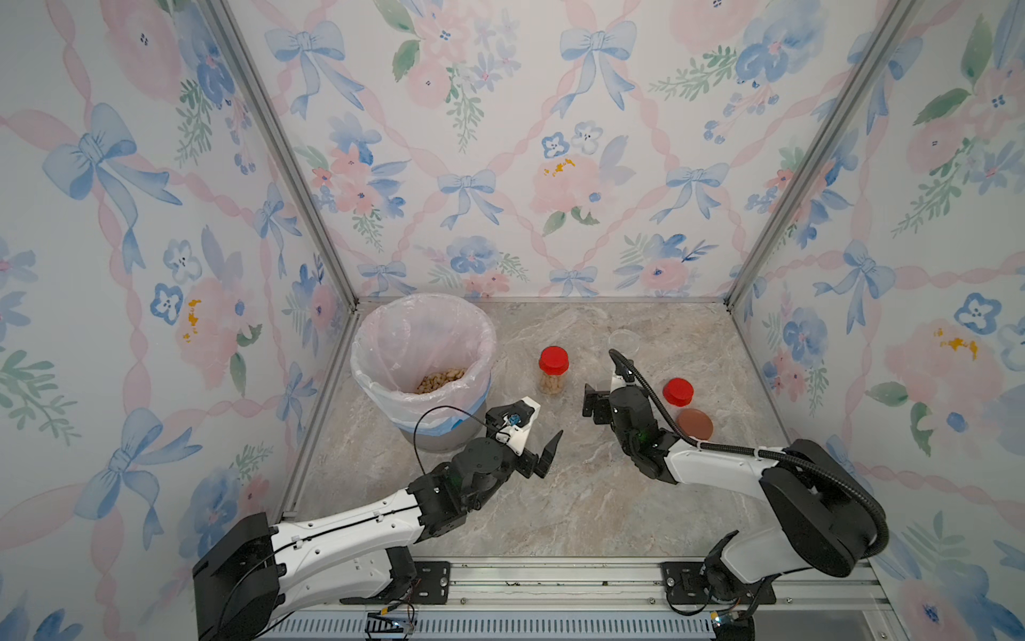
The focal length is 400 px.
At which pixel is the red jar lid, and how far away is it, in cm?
(678, 391), 101.3 cm
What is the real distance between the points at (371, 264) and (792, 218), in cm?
113.6
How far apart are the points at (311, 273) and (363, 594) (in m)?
0.786
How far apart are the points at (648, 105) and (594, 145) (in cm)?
13.2
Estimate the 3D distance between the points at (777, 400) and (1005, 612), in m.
0.554
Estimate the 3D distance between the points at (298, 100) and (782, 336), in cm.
126.8
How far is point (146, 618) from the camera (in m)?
0.584
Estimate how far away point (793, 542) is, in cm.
47.7
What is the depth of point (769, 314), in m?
1.101
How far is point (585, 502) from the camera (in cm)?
86.0
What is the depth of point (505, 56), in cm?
78.5
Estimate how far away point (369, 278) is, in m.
1.206
